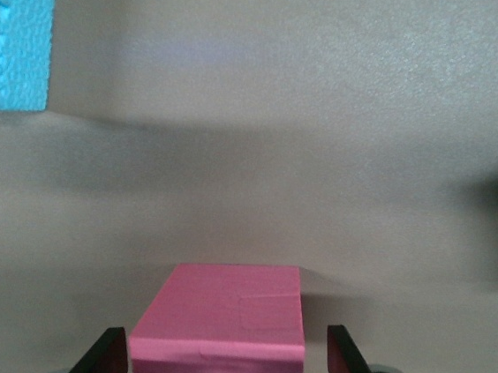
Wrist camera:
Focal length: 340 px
[request] Is it an upward or downward move in the gripper's image to point at the teal block at [7, 25]? Tell me briefly.
[reply] Up, in the camera frame.
[request] Is the teal block at [7, 25] leftwards compared to the claw?
[reply] Yes
[request] Along the viewing direction, how far away is the teal block at [7, 25]? I need it in mm. Tell me briefly.
[reply] About 123 mm.
